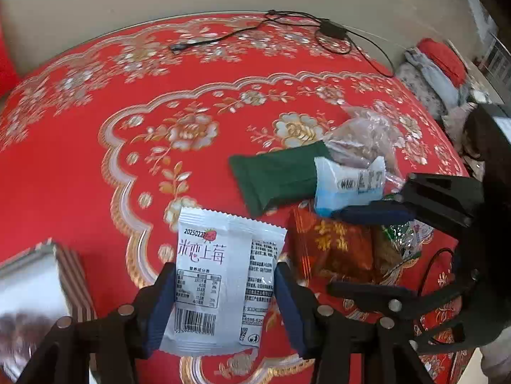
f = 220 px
Determine whether the white packet is narrower than 3 centimeters. Answer yes or no.
=> no
